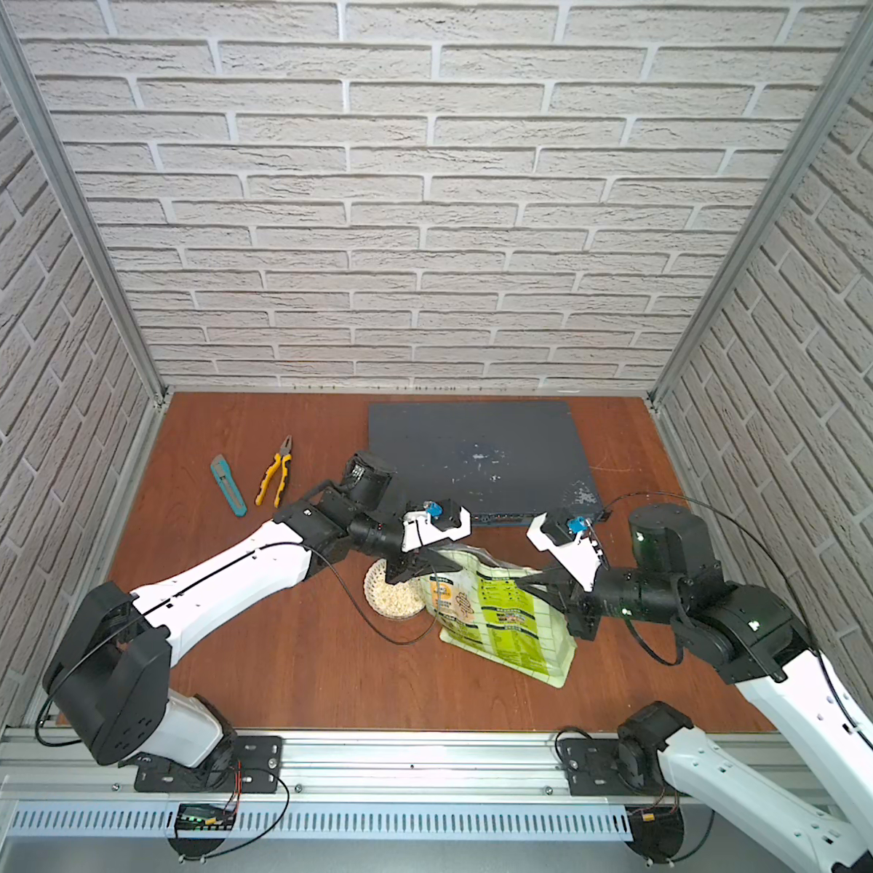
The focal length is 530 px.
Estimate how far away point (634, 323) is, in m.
1.127
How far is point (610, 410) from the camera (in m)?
1.213
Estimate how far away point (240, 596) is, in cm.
51.2
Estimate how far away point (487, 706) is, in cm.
81.3
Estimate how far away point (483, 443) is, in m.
1.093
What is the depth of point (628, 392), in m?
1.268
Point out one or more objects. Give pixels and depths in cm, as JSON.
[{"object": "yellow black pliers", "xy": [282, 457], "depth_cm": 109.2}, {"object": "teal utility knife", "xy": [220, 465], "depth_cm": 108.4}]
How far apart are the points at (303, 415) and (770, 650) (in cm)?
92.8
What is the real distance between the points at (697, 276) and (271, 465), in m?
0.927
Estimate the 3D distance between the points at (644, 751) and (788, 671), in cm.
28.4
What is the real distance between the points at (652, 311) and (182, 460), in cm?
103.0
